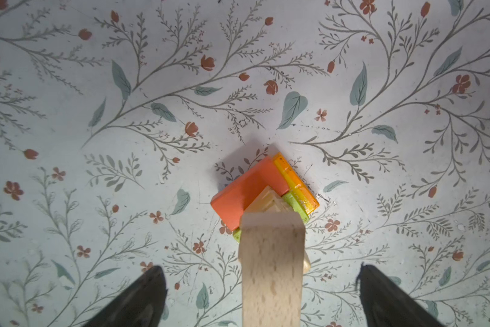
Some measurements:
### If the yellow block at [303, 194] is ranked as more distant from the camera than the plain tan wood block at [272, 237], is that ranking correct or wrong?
correct

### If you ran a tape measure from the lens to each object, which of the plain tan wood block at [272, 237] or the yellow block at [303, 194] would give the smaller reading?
the plain tan wood block

